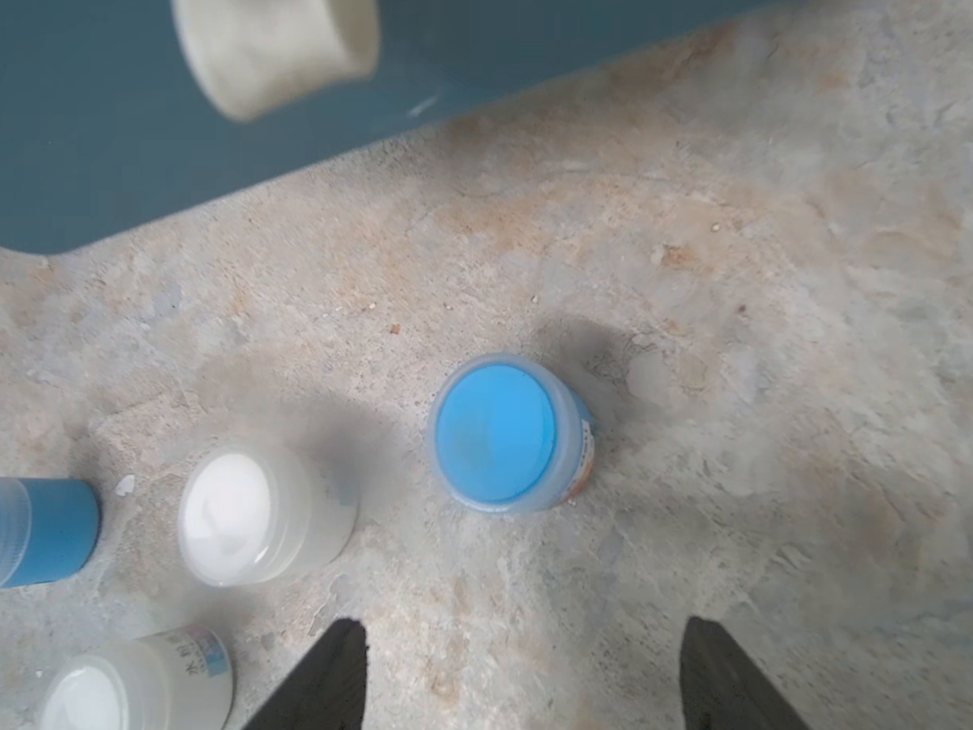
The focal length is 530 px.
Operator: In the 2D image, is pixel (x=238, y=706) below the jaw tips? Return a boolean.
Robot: true
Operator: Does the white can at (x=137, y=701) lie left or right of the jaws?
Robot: left
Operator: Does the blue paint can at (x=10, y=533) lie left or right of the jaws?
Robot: left
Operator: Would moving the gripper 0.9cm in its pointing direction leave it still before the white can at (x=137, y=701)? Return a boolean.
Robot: true
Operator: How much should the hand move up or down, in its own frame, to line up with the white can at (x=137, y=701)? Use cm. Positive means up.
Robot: -5.4
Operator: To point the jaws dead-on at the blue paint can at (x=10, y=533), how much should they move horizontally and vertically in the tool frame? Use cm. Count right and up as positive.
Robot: (-16.7, -4.2)
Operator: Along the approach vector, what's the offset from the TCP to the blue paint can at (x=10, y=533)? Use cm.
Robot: 6.1
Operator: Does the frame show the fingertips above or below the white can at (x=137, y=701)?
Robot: above
